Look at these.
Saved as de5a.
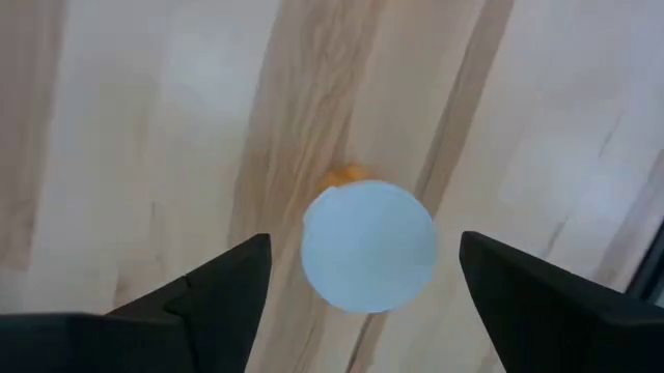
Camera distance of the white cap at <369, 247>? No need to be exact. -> 11 centimeters.
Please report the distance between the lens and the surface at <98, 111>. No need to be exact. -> 16 centimeters.
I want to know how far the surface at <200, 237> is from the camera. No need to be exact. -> 18 centimeters.
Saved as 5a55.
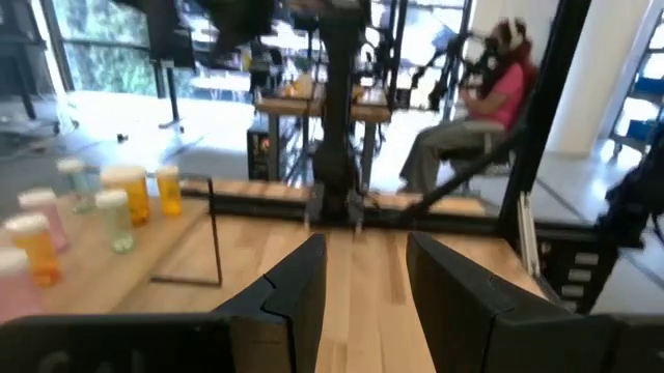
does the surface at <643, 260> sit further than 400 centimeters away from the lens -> Nope.
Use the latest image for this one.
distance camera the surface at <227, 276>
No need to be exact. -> 54 centimeters.
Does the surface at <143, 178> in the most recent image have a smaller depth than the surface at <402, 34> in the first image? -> Nope.
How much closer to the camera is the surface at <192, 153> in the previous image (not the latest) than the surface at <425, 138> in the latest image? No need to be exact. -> 213 centimeters.
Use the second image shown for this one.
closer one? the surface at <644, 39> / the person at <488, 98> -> The person at <488, 98>.
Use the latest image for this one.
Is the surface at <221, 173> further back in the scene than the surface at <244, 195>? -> Yep.
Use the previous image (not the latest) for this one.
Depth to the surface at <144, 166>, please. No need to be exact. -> 17 centimeters.
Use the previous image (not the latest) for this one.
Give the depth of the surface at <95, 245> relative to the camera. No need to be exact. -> 17 centimeters.
